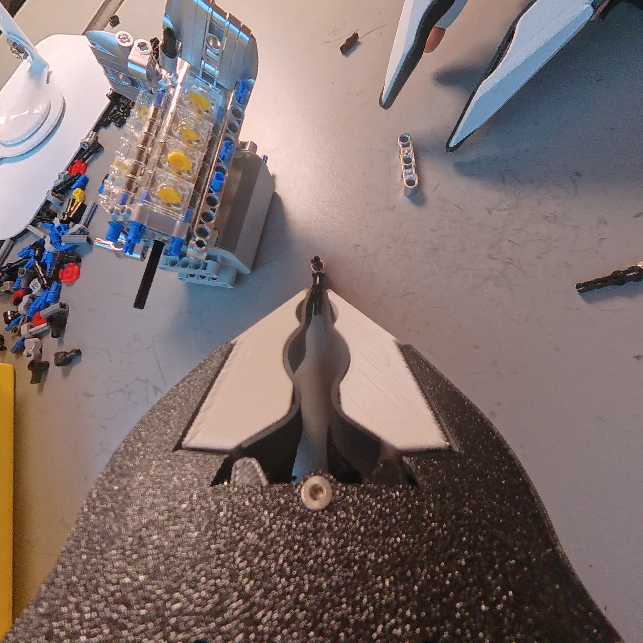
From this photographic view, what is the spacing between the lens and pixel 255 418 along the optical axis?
2.78 inches

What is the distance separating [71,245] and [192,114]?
16.1 cm

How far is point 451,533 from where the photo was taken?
47 mm

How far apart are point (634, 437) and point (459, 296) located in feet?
0.296

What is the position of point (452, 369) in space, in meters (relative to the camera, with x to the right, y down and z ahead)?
(0.066, 0.024, 0.135)

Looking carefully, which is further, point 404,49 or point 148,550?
point 404,49

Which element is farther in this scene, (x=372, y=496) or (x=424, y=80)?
(x=424, y=80)

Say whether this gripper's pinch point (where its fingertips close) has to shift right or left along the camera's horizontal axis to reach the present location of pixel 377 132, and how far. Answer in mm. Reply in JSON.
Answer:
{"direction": "right", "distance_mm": 37}

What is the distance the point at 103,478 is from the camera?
62 millimetres

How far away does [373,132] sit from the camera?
7.14 inches

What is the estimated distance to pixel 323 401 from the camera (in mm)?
145

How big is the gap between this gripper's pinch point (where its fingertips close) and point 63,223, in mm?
223

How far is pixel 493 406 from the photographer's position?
12.7 centimetres

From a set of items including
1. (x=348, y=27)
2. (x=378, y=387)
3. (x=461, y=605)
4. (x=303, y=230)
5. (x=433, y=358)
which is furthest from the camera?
(x=348, y=27)

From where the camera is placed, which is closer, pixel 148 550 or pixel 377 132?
pixel 148 550

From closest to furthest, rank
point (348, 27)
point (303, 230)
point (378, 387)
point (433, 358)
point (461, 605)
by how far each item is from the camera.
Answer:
point (461, 605)
point (378, 387)
point (433, 358)
point (303, 230)
point (348, 27)

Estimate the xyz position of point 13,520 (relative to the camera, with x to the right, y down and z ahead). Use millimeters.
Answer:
(-187, 121, 164)

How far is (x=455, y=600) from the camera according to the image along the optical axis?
0.040 m

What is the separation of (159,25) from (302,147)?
9.24 inches

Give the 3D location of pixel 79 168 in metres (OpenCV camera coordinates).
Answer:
(-0.208, -0.132, 0.233)

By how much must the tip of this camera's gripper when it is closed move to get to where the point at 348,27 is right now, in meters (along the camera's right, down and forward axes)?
(0.021, -0.215, 0.058)

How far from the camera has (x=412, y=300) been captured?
148 millimetres

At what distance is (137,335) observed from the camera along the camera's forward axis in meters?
0.180

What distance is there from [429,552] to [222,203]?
0.167 metres

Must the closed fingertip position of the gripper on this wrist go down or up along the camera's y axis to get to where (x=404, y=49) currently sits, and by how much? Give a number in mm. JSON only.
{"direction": "up", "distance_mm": 129}

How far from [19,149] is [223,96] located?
0.254m

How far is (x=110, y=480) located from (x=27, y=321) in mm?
226
